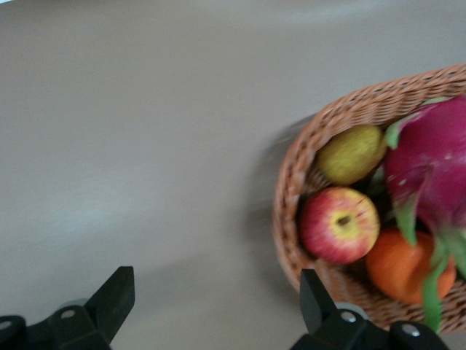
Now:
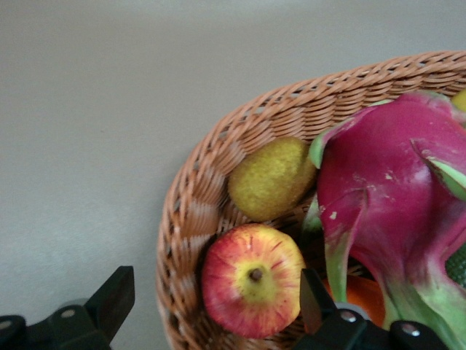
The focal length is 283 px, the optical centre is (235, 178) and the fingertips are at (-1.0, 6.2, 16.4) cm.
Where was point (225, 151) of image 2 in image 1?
[322, 134]
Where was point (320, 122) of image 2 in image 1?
[387, 112]
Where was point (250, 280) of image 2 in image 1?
[340, 224]
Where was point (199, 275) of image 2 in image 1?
[297, 221]
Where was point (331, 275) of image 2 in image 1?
[401, 221]
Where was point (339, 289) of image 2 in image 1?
[407, 229]
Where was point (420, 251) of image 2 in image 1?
[465, 207]
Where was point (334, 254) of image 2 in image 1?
[403, 208]
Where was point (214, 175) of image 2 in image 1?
[311, 151]
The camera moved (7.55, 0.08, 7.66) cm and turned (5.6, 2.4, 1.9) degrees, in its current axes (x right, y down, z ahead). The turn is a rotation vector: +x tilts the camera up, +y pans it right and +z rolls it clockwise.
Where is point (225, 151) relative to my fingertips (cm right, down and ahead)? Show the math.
Same point in image 1: (322, 134)
Lens distortion: small
Corrected for the turn = (322, 134) rotated by (-5.6, -2.4, -1.9) degrees = (307, 160)
Disparity in x = 307 − 225 = 82 px
Pixels from centre = 307 − 235 = 72 px
Depth = (focal length × move right − pixels from centre × move ahead) / disparity = (283 × 7.55 − 72 × 7.66) / 82 = (2136.65 − 551.52) / 82 = 1585.13 / 82 = 19.3 cm
Right of the camera = (x − centre x) × depth / focal length = (225 − 235) × 19.3 / 283 = -0.7 cm
Down from the camera = (y − centre y) × depth / focal length = (151 − 178) × 19.3 / 283 = -1.8 cm
Offset = (right, down, depth) − fingertips = (-0.7, -1.8, 19.3) − (-1.0, 6.2, 16.4) = (0.3, -8.0, 2.9) cm
Between the fingers? no
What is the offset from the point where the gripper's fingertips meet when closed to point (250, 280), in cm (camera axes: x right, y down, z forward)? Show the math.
Same point in image 1: (340, 224)
Lens distortion: small
Corrected for the turn = (340, 224) rotated by (-5.6, -2.4, -1.9) degrees = (331, 249)
Disparity in x = 331 − 250 = 81 px
Pixels from centre = 331 − 235 = 96 px
Depth = (focal length × move right − pixels from centre × move ahead) / disparity = (283 × 7.55 − 96 × 7.66) / 81 = (2136.65 − 735.36) / 81 = 1401.29 / 81 = 17.3 cm
Right of the camera = (x − centre x) × depth / focal length = (250 − 235) × 17.3 / 283 = 0.9 cm
Down from the camera = (y − centre y) × depth / focal length = (280 − 178) × 17.3 / 283 = 6.2 cm
Offset = (right, down, depth) − fingertips = (0.9, 6.2, 17.3) − (-1.0, 6.2, 16.4) = (1.9, 0.0, 0.9) cm
Between the fingers? maybe
